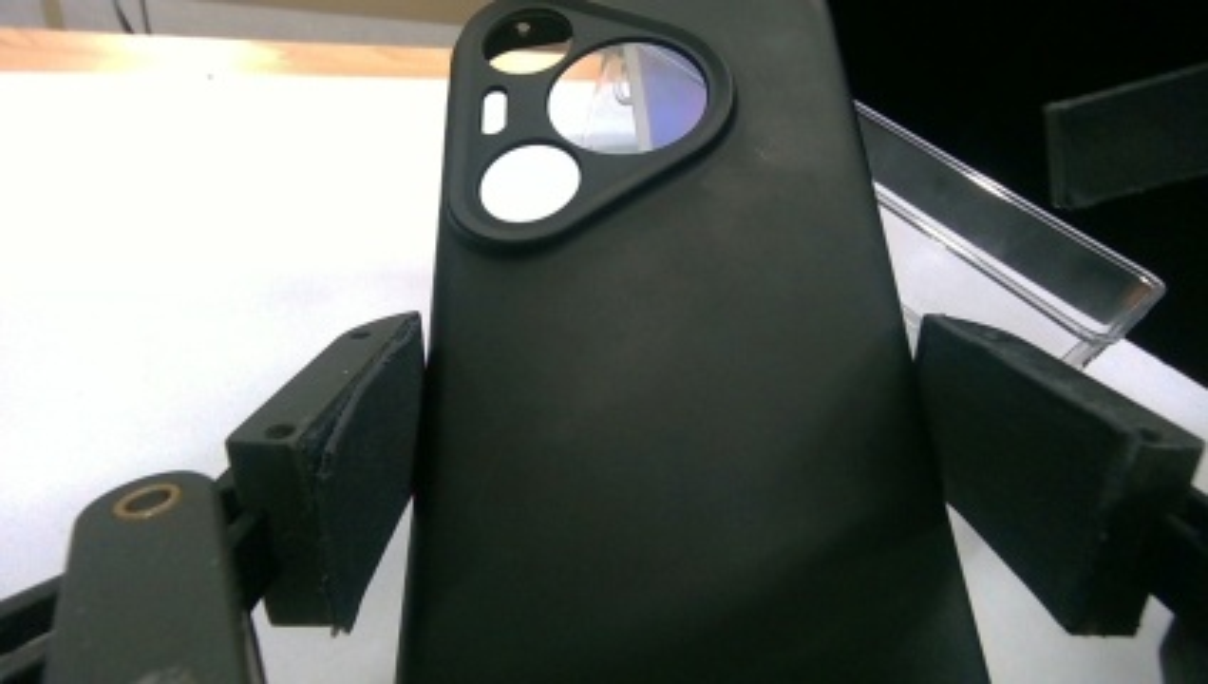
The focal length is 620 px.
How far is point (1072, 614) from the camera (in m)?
0.07
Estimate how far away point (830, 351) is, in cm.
9.1
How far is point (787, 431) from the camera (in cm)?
8.7
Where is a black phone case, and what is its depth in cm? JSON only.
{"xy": [682, 525], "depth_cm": 8.4}
